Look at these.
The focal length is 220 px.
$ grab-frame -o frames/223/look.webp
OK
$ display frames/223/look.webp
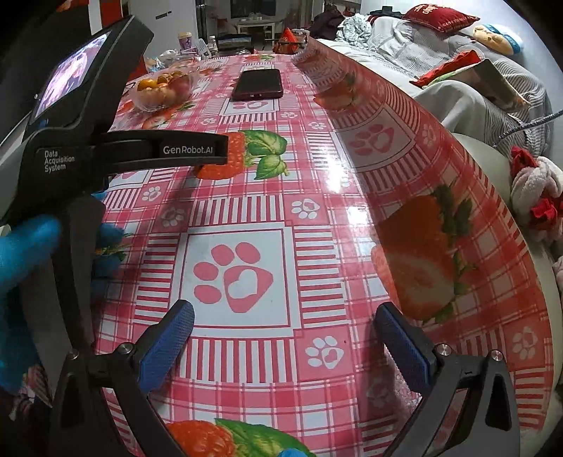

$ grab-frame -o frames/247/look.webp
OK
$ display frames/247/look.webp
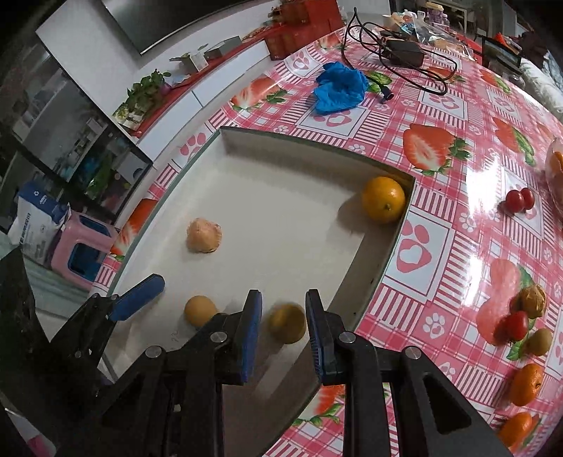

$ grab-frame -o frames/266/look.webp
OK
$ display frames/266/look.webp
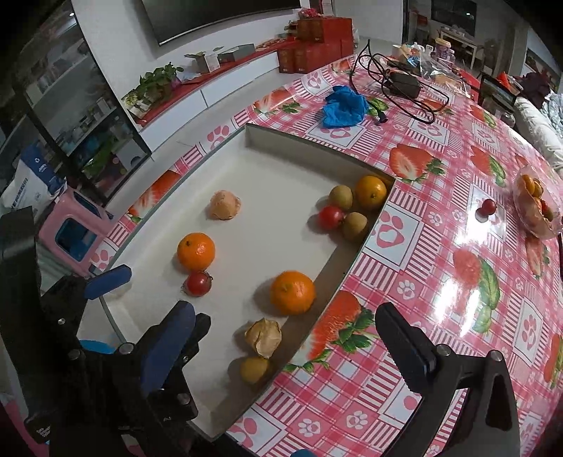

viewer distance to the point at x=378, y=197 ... 7.4in.
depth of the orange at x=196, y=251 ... 7.2in.
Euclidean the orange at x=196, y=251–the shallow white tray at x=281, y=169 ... 5.6in.
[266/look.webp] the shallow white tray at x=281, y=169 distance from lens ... 10.1in.
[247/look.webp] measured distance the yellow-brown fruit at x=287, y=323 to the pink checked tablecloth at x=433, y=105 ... 12.2in.
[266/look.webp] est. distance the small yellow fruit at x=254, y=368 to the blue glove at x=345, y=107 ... 14.7in.
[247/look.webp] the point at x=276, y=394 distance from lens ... 5.1in.
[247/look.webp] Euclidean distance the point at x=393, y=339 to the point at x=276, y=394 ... 3.7in.
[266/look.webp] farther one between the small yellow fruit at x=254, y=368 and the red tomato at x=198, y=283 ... The red tomato.
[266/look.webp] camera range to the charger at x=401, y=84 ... 12.1in.
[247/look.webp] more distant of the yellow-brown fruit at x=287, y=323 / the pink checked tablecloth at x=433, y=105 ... The pink checked tablecloth.
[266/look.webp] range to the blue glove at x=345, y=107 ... 11.8in.
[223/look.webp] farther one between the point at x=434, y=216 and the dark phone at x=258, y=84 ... The dark phone at x=258, y=84.
